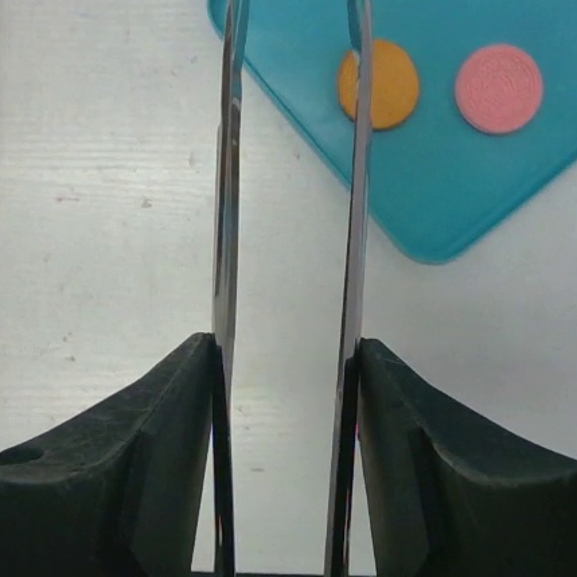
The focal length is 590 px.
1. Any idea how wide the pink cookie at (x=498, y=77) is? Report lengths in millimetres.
The width of the pink cookie at (x=498, y=77) is 44 mm.
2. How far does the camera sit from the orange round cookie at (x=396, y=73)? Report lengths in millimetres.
From where the picture was taken, the orange round cookie at (x=396, y=73) is about 289 mm away.
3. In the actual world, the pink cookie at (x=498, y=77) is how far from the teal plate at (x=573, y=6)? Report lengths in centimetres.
The vector from the pink cookie at (x=498, y=77) to the teal plate at (x=573, y=6) has a length of 5.8 cm.
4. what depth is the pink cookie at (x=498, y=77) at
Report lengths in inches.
The distance from the camera to the pink cookie at (x=498, y=77) is 11.6 in.
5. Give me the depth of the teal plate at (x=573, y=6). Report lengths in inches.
The distance between the lens and the teal plate at (x=573, y=6) is 11.8 in.
